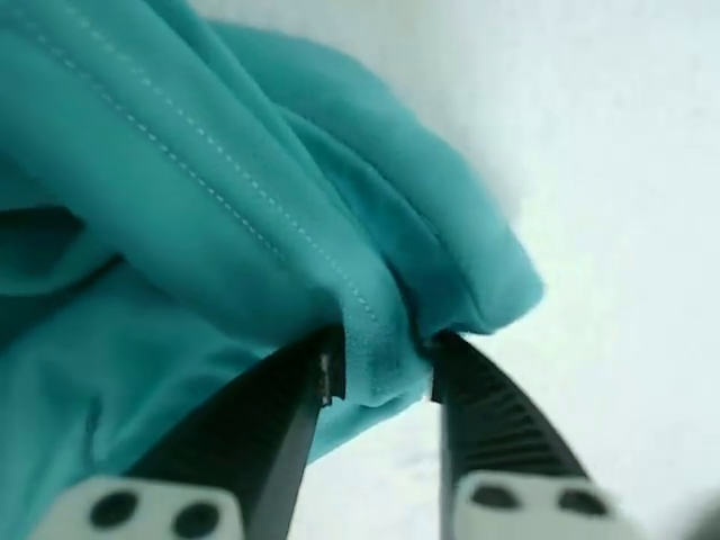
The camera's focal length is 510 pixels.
What depth does the camera see the spot at pixel [416, 497] at?
a) 12.5 inches
b) 6.3 inches
c) 25.0 inches
d) 3.1 inches
=> b) 6.3 inches
Based on this photo, what's the distance between the spot at pixel [254, 342] and the spot at pixel [401, 437]?
a) 1.0 inches
b) 2.1 inches
c) 9.5 inches
d) 4.5 inches
=> b) 2.1 inches
Estimate depth: the spot at pixel [254, 342].
a) 9.3 inches
b) 5.1 inches
c) 1.5 inches
d) 2.7 inches
=> b) 5.1 inches
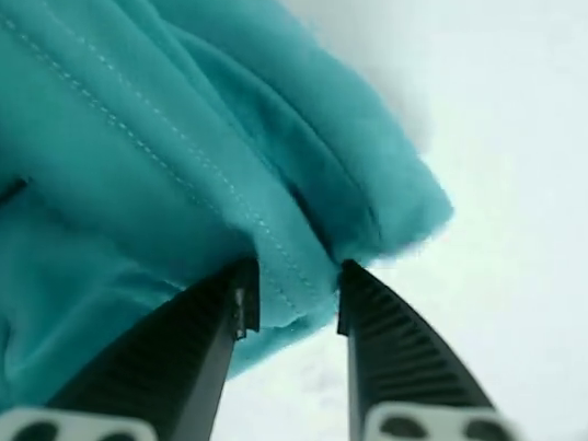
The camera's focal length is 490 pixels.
What depth does the camera see the spot at pixel [356, 280] at?
a) 4.8 inches
b) 11.6 inches
c) 7.4 inches
=> a) 4.8 inches
Based on this photo, what's the distance between the spot at pixel [356, 280] and the spot at pixel [562, 159]?
a) 1.1 inches
b) 2.3 inches
=> b) 2.3 inches
Estimate depth: the spot at pixel [243, 190].
a) 4.5 inches
b) 1.8 inches
c) 2.8 inches
d) 7.2 inches
=> a) 4.5 inches
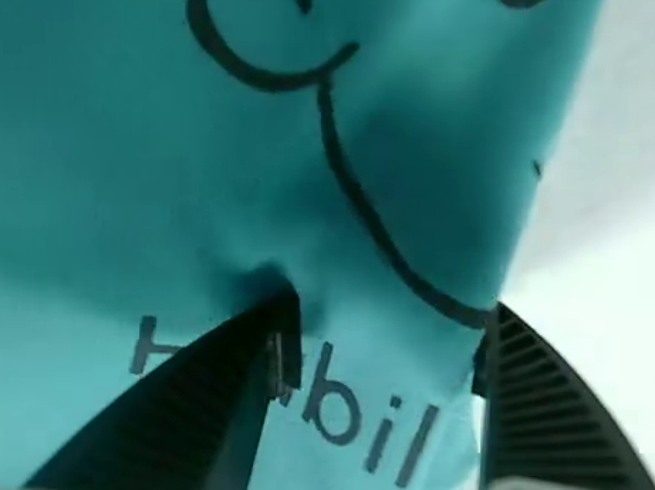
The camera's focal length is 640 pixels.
What depth does the camera see the spot at pixel [252, 271] at?
a) 5.0 inches
b) 2.6 inches
=> a) 5.0 inches
Based on this photo, what's the distance between the spot at pixel [573, 340] and the spot at pixel [625, 377]? In inches, please.
=> 0.6 inches.
Estimate depth: the spot at pixel [583, 308].
a) 11.3 inches
b) 5.3 inches
c) 24.2 inches
d) 51.8 inches
=> b) 5.3 inches
